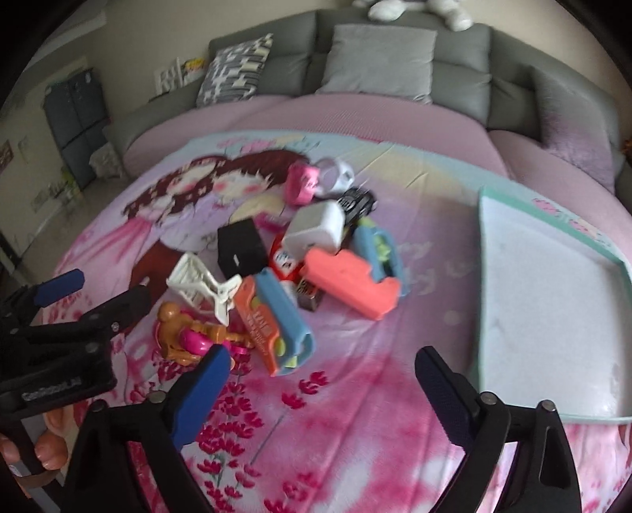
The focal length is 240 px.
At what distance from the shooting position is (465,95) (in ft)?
1.921

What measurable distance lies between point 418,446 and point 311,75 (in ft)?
4.025

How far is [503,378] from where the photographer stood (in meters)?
0.129

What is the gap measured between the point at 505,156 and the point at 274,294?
2.256 ft

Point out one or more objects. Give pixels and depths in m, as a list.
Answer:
- orange-and-blue toy gun (273,315): 0.151 m
- white clip (202,284): 0.149 m
- black toy car (358,203): 0.224 m
- white charger cube (316,229): 0.174 m
- black box (241,248): 0.192 m
- pink toy (302,183): 0.237 m

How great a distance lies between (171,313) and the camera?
0.483 ft

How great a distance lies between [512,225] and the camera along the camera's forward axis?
0.714 feet

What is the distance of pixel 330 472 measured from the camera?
0.108 m

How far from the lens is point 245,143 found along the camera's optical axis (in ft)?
1.318

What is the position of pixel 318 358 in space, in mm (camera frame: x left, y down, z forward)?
(2, 54, 160)

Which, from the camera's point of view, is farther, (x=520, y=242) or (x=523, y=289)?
(x=520, y=242)

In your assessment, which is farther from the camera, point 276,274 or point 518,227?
point 518,227

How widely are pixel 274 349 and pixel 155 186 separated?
39.3 centimetres

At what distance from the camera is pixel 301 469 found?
110 millimetres

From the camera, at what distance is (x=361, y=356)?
6.16 inches

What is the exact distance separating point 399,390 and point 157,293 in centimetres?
23.1

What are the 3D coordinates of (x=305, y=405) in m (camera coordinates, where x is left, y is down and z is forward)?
(0.009, 0.080, 0.138)

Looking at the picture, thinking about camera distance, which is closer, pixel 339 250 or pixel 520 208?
pixel 339 250
